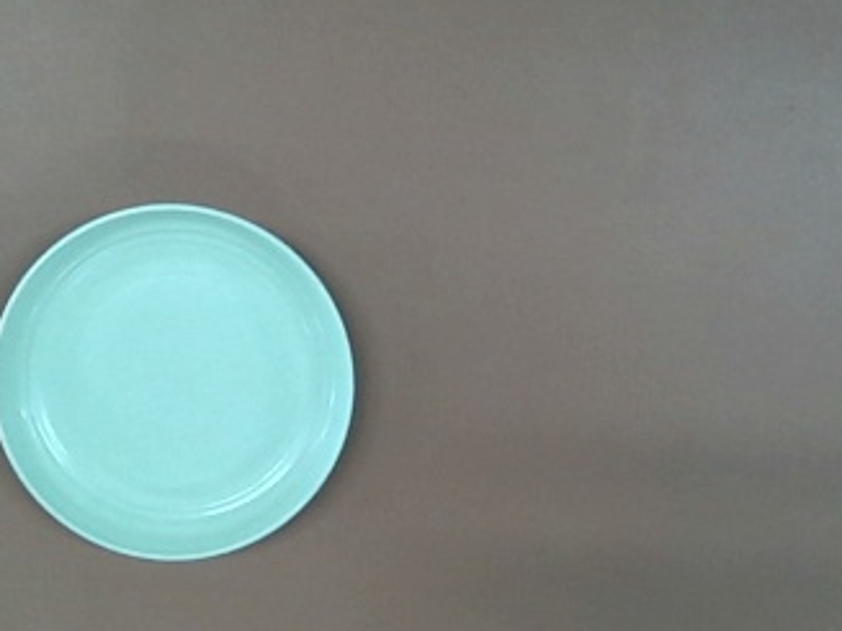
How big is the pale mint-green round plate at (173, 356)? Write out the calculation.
Actual span ≈ 20.0 cm
Opposite edges: (46, 256), (301, 511)
Span in pixels = sqrt((301 - 46)^2 + (511 - 256)^2) = 361 px
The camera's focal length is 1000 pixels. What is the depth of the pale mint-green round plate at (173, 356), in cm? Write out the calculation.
Depth = focal length * actual span / span in pixels = 1000 * 20.0 / 361 = 55.4 cm
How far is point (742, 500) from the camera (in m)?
0.596
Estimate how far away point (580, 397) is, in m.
0.585
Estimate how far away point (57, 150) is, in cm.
55.7
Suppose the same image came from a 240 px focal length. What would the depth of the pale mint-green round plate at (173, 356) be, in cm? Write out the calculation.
Depth = focal length * actual span / span in pixels = 240 * 20.0 / 361 = 13.3 cm
